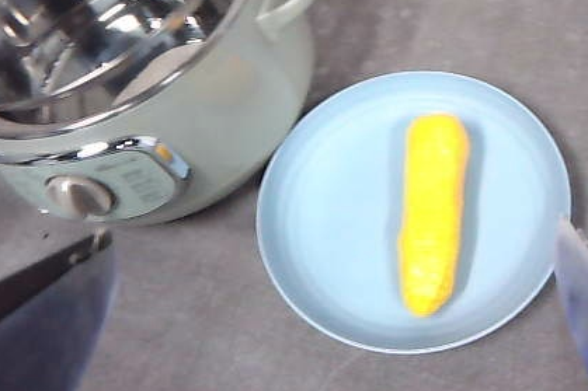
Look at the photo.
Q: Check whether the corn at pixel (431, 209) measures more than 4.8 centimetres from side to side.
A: no
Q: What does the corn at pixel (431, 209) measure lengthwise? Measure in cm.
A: 13.0 centimetres
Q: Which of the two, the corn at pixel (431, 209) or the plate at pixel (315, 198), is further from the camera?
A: the plate
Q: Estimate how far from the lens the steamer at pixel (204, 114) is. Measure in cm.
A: 38.5 centimetres
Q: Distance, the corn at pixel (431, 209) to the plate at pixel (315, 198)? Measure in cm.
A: 9.6 centimetres
